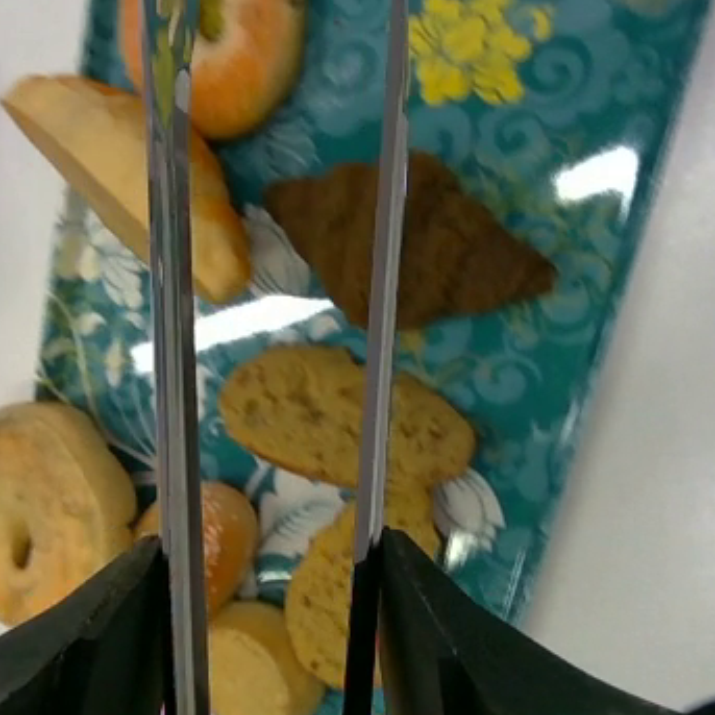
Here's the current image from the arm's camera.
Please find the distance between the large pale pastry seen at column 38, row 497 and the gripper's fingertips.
About 26.3 centimeters from the large pale pastry seen at column 38, row 497.
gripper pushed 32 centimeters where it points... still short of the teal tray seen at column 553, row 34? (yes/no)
No
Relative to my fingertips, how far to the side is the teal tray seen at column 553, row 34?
10.3 centimeters to the right.
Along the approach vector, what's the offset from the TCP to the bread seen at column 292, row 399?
15.6 centimeters more.
